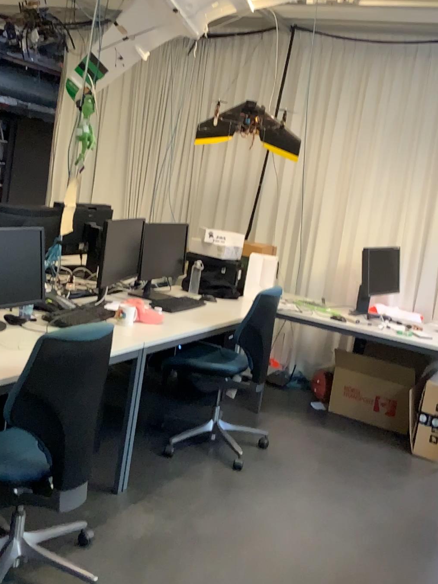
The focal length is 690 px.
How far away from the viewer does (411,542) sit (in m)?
3.26

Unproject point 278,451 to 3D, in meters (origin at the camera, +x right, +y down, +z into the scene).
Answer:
(0.35, 0.95, 4.16)

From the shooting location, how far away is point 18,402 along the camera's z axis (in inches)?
91.5

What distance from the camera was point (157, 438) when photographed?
4019mm

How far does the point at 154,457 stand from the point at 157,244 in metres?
1.46

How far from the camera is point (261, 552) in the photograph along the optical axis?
3004 mm

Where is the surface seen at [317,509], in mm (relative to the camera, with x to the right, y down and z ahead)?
(486, 1078, 3474)

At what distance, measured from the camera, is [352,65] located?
4752 mm

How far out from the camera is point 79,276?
432 cm

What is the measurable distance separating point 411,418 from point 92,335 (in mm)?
2677

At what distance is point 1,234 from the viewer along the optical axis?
3146 mm

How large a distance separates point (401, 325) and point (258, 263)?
1099 mm

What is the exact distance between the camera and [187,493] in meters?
3.45

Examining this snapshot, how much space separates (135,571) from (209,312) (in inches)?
65.9

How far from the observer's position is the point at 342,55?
4.74 metres

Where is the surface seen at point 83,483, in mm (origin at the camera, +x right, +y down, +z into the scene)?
(-480, 680, 2527)
